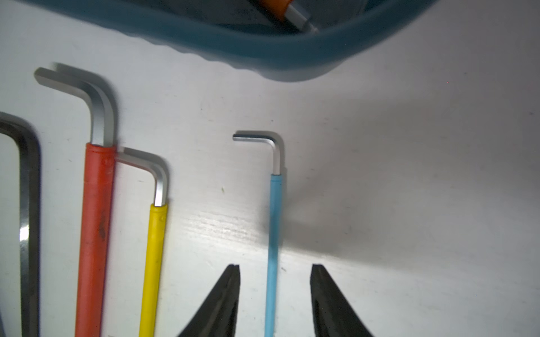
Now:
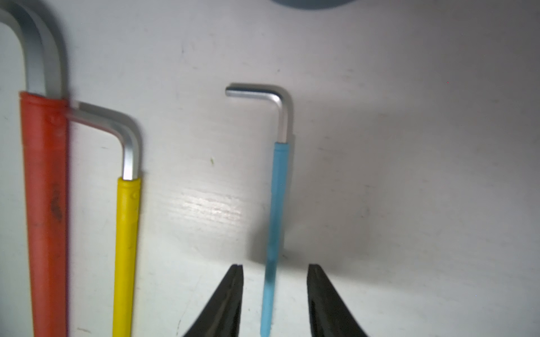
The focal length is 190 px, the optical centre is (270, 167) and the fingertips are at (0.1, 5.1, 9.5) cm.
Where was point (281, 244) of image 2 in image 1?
[279, 258]
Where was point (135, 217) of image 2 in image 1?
[162, 236]
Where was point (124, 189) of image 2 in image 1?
[155, 213]
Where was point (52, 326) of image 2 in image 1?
[90, 331]
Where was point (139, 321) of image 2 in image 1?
[160, 329]
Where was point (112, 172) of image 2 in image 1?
[145, 199]
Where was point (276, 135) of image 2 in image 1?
[272, 169]
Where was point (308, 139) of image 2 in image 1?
[297, 171]
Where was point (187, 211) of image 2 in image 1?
[203, 230]
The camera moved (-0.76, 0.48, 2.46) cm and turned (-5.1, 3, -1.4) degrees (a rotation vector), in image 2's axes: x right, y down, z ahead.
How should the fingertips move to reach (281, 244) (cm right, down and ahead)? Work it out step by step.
Match in image 1: (279, 258)
Lens distortion: small
With the camera's turn undone = (279, 258) rotated by (5.1, -3, 1.4) degrees = (267, 238)
Parallax in x = 267 - 281 = -14 px
Pixels from centre = 267 - 270 = -3 px
Depth = (focal length · move right - pixels from centre · move ahead) / parallax = (190 · (-0.76) - (-3) · 2.46) / (-14) = (-144.4 - (-7.38)) / (-14) = -137.02 / (-14) = 9.8 cm
Right of the camera ≈ 0.5 cm
Down from the camera ≈ 3.7 cm
Offset = (right, down, depth) - fingertips = (0.5, 3.7, 9.8) - (0.1, 5.1, 9.5) = (0.4, -1.4, 0.3) cm
Is that point where the fingertips would close? maybe
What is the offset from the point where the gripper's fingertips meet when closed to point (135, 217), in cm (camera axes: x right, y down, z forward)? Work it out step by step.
Match in image 1: (162, 236)
Lens distortion: small
With the camera's turn undone = (162, 236) rotated by (5.1, -3, 1.4) degrees = (150, 217)
Parallax in x = 150 - 135 = 15 px
Pixels from centre = 150 - 270 = -120 px
Depth = (focal length · move right - pixels from centre · move ahead) / parallax = (190 · (-0.76) - (-120) · 2.46) / 15 = (-144.4 - (-295.2)) / 15 = 150.8 / 15 = 10.1 cm
Right of the camera ≈ -7.2 cm
Down from the camera ≈ 2.5 cm
Offset = (right, down, depth) - fingertips = (-7.2, 2.5, 10.1) - (0.1, 5.1, 9.5) = (-7.3, -2.6, 0.6) cm
Is that point where the fingertips would close? no
